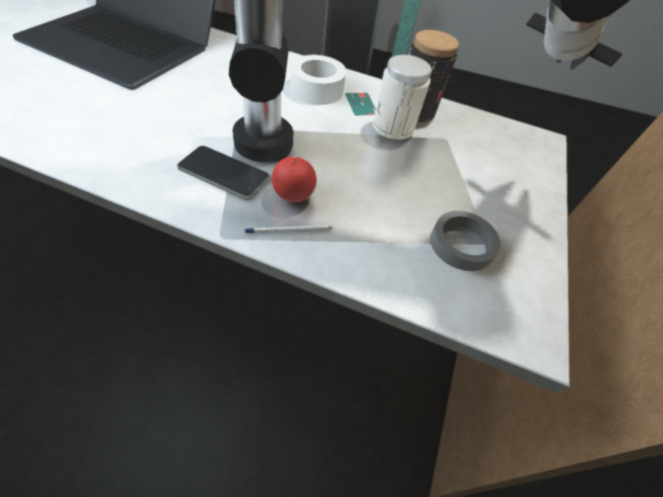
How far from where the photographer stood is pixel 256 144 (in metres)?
0.619

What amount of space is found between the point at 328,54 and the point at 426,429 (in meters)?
2.225

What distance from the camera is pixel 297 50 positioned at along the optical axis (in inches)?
96.15

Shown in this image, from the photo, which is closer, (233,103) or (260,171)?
(260,171)

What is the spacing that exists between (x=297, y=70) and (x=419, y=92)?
26.5 centimetres

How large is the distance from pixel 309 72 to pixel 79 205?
1.461 meters

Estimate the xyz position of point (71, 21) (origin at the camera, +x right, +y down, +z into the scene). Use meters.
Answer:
(-0.600, -0.525, 0.854)

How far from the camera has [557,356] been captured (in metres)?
0.478

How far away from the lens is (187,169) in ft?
1.980

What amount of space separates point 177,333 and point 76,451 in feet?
1.476

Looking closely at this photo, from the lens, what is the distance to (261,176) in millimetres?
613

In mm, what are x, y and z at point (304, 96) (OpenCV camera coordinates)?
(-56, -315, 766)

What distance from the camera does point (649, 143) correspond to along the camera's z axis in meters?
0.719

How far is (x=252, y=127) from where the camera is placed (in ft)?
2.022

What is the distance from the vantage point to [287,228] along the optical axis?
1.812ft

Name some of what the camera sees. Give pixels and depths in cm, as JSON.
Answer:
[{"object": "jar", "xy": [401, 96], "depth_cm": 65.0}, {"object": "pencil", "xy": [287, 229], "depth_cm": 55.2}, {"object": "laptop", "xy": [126, 37], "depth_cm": 83.4}]

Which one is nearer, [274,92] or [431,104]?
[274,92]

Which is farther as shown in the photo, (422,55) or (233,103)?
(233,103)
